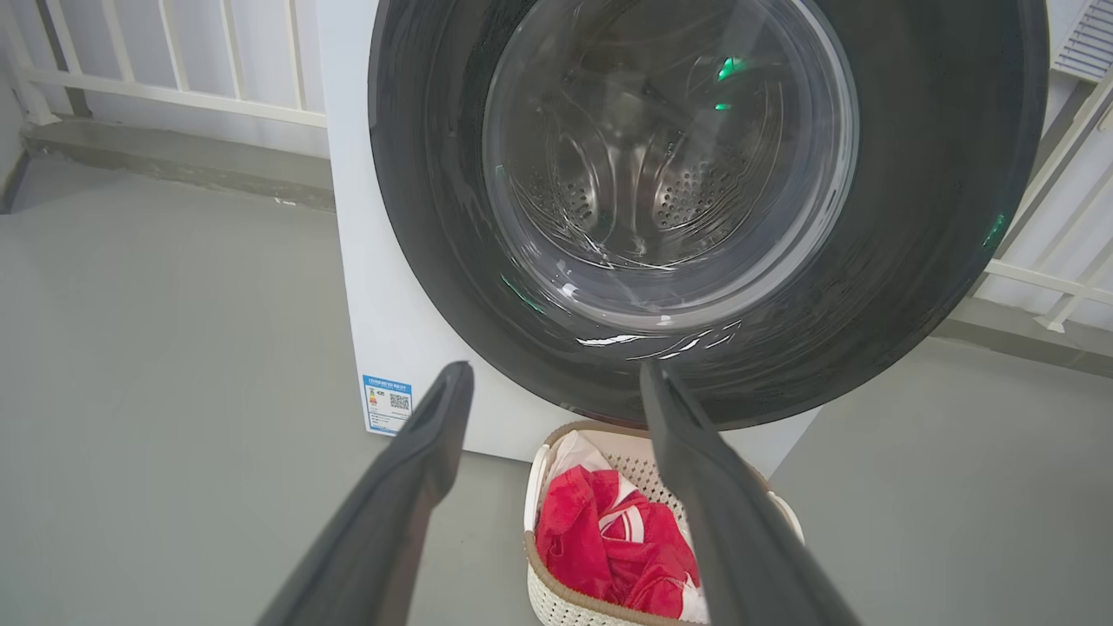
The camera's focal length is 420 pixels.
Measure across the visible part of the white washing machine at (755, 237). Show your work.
True size ≈ 57.4 cm
Opposite edges: (341, 237), (998, 237)
Apparent size = 998 - 341 = 657 px
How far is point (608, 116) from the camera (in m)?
0.40
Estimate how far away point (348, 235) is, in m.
0.46
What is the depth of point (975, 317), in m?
1.35
